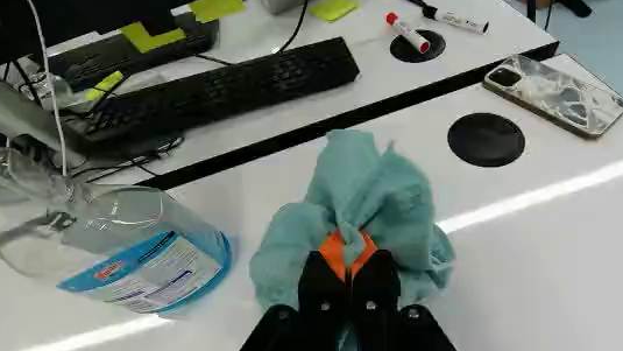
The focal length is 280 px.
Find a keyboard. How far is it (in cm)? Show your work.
Location: (178, 105)
Opposite edges: (84, 132), (352, 57)
Apparent span = sqrt((352 - 84)^2 + (132 - 57)^2) = 278 px
Physical span: about 43.1 cm
Distance = focal length * physical span / apparent span = 280 * 43.1 / 278 = 43.4 cm
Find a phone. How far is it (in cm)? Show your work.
Location: (582, 107)
Opposite edges: (500, 65), (614, 122)
Apparent span = sqrt((614 - 500)^2 + (122 - 65)^2) = 127 px
Physical span: about 15.8 cm
Distance = focal length * physical span / apparent span = 280 * 15.8 / 127 = 34.8 cm
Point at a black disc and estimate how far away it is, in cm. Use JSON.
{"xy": [483, 138], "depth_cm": 35.2}
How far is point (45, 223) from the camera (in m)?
0.173
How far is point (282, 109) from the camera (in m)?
0.437
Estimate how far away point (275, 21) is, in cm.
58.6
